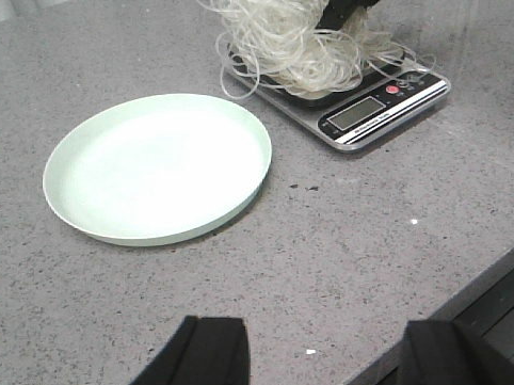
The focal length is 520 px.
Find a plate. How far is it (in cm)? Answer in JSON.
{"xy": [159, 170], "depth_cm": 45.1}
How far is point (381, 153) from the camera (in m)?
0.467
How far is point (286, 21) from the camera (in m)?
0.440
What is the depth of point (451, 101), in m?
0.519
